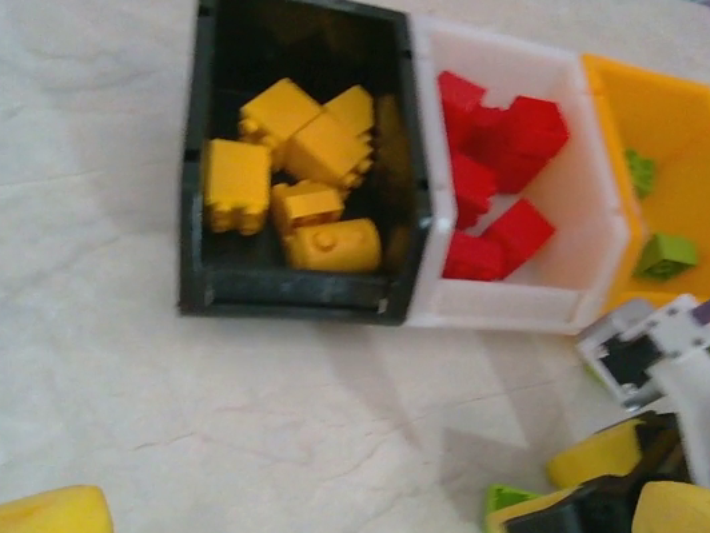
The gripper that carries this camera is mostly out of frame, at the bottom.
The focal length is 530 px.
Operator: Please estimate how far the lime green studded brick at [670, 255] lies ahead of the gripper tips along its pointing axis. Measure in millimetres. Number only.
Robot: 276
Operator: Report the horizontal and vertical correction that brings the gripper in line with the black plastic bin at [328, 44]. Measure in millimetres.
Robot: 23 to the left / 81 up
Operator: Report the distance the black plastic bin lies ahead of the fingertips along the gripper's heading. Measure in millimetres. Number only.
Robot: 288
